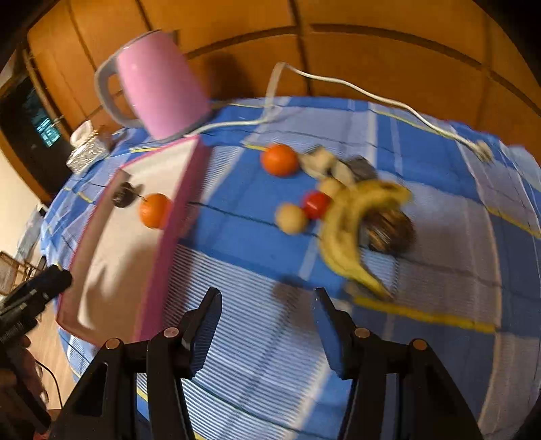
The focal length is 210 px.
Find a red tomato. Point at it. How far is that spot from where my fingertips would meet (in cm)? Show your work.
Where the fingertips would meet: at (267, 293), depth ≈ 12.9 cm
Red tomato: at (316, 202), depth ≈ 18.0 cm
Forward = object depth - fingertip depth = 18.0 - 12.9 = 5.1 cm
Right of the fingertips ≈ 4.4 cm
Down from the fingertips ≈ -6.7 cm
Total distance = √(forward² + right² + down²) = √(5.1² + 4.4² + (-6.7)²) = 9.5 cm
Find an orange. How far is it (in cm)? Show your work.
Position in the image: (279, 161)
Opposite edges: (260, 160), (298, 160)
Span in pixels = 298 - 260 = 38 px
Actual span ≈ 4.1 cm
Depth = focal length · actual span / span in pixels = 210 · 4.1 / 38 = 22.7 cm
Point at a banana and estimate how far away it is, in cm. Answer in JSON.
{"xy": [338, 243], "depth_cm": 15.2}
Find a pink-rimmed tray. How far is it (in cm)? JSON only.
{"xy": [121, 262], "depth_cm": 21.2}
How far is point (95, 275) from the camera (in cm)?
21.2
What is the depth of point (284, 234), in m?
0.191
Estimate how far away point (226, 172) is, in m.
0.250
